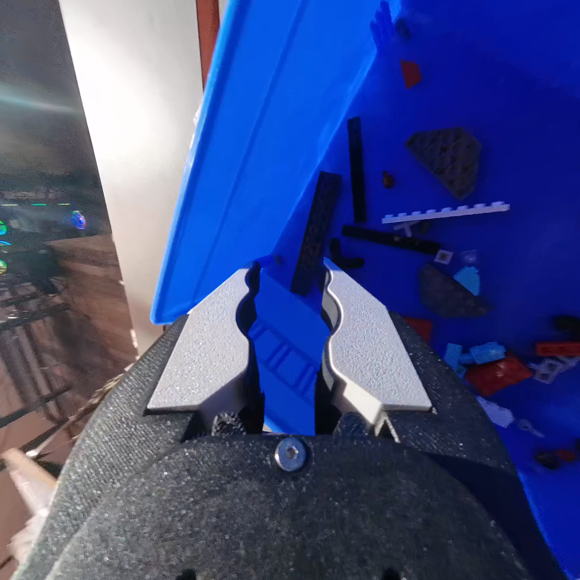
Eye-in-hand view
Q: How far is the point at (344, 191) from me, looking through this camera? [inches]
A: 6.7in
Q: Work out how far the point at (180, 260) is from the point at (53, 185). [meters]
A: 2.290m
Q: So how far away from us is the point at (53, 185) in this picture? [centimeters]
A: 166.0cm
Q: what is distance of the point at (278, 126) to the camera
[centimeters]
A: 11.9cm
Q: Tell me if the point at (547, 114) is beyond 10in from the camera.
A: no
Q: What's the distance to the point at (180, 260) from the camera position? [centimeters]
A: 12.8cm
